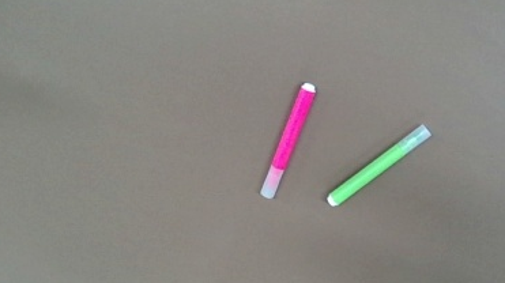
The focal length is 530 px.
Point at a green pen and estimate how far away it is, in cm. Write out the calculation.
Pixel: (394, 155)
Opposite edges: (328, 203), (426, 130)
Apparent span = sqrt((426 - 328)^2 + (203 - 130)^2) = 122 px
True span: about 13.2 cm
Distance = focal length * true span / apparent span = 530 * 13.2 / 122 = 57.3 cm
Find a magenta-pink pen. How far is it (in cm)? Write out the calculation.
Pixel: (304, 102)
Opposite edges: (265, 197), (311, 84)
Apparent span = sqrt((311 - 265)^2 + (197 - 84)^2) = 122 px
True span: about 13.6 cm
Distance = focal length * true span / apparent span = 530 * 13.6 / 122 = 59.1 cm
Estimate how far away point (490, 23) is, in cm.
54.0
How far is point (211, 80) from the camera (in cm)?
56.0
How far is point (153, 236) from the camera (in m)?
0.605
